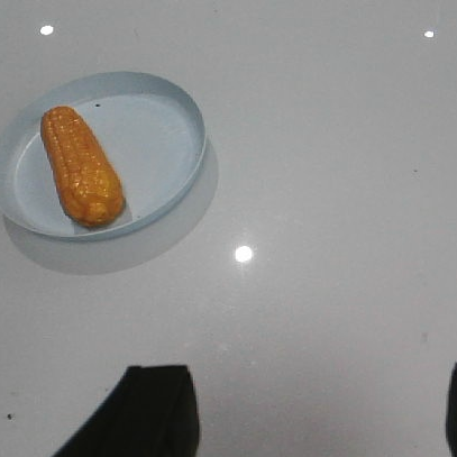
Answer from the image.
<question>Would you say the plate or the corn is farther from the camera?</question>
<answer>plate</answer>
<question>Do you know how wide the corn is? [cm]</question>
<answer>4.2</answer>
